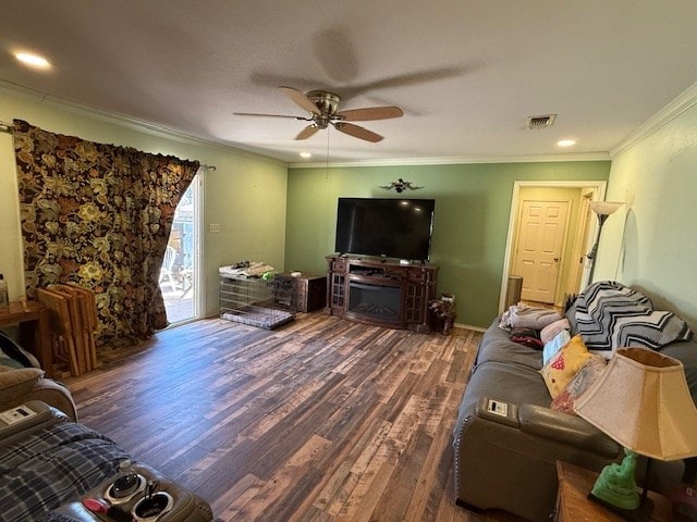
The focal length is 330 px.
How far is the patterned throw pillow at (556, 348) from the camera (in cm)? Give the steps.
Edges: (569, 331), (542, 359)
True size ≈ 28.2 cm
Size in the image = sqrt((569 - 542)^2 + (359 - 331)^2) = 39 px
Depth = focal length * true size / size in the image = 330 * 28.2 / 39 = 238.6 cm
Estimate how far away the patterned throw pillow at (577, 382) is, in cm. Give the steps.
Edges: (599, 355), (559, 411)
True size ≈ 36.1 cm
Size in the image = sqrt((599 - 559)^2 + (411 - 355)^2) = 69 px
Depth = focal length * true size / size in the image = 330 * 36.1 / 69 = 172.7 cm
